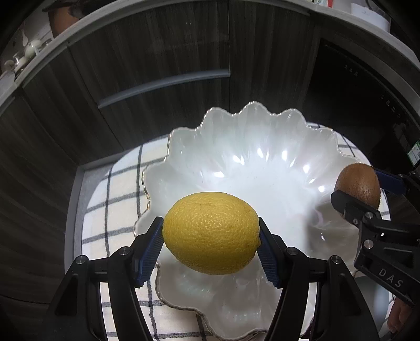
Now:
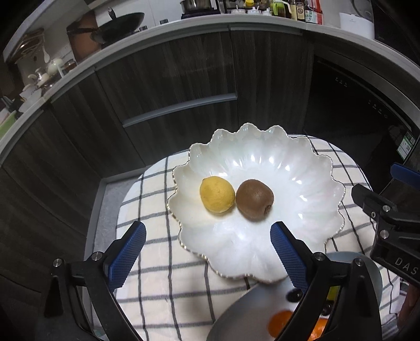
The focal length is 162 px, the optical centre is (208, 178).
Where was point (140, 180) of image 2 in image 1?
[107, 178]
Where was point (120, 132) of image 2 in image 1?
[94, 114]
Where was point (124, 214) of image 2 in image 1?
[89, 225]
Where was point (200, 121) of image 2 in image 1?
[186, 100]
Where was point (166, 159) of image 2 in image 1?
[140, 148]
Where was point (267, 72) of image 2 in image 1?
[267, 49]
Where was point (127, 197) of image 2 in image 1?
[92, 201]
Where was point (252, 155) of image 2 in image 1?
[259, 148]
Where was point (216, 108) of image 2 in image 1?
[205, 85]
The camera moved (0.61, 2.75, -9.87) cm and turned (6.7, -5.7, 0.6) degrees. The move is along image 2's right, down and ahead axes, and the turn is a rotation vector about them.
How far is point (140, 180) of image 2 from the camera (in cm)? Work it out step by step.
In image 1: (107, 178)
Lens distortion: too large to triangulate
Estimated depth ≈ 37.0 cm
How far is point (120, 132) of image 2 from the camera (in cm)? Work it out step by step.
In image 1: (94, 114)
Lens distortion: too large to triangulate
Estimated depth ≈ 75.2 cm
